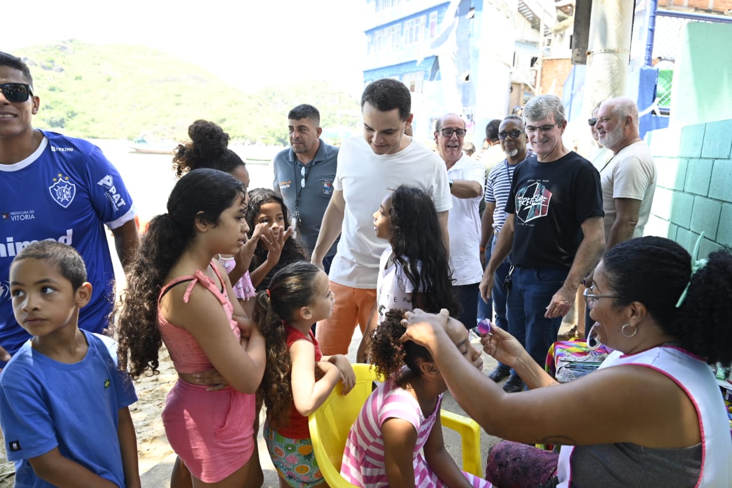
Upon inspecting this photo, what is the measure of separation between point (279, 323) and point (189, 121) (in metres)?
45.0

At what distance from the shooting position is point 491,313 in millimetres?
4469

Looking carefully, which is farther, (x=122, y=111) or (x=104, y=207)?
(x=122, y=111)

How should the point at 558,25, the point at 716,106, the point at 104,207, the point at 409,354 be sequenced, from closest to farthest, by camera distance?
the point at 409,354
the point at 104,207
the point at 716,106
the point at 558,25

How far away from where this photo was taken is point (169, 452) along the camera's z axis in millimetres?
2928

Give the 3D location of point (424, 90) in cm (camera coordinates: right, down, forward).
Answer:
(300, -788, 2536)

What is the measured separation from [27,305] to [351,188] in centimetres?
169

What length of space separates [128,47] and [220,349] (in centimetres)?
6927

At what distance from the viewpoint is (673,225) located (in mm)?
3979

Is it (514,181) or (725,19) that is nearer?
(514,181)

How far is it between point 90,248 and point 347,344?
143 centimetres

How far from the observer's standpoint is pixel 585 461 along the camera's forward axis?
4.80ft

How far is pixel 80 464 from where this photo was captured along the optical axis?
5.05ft

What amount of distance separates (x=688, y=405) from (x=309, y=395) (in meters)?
1.13

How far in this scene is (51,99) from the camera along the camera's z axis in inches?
1561

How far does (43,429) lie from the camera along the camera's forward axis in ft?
4.79

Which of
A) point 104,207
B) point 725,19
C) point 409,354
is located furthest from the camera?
point 725,19

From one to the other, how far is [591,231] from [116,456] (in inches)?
101

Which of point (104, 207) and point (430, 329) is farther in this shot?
point (104, 207)

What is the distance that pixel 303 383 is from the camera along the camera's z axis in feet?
5.80

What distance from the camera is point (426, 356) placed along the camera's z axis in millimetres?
1729

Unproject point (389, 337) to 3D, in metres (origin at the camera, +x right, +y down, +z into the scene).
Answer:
(0.08, 0.33, 1.75)

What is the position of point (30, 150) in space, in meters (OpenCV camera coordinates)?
(-1.34, -0.37, 1.97)
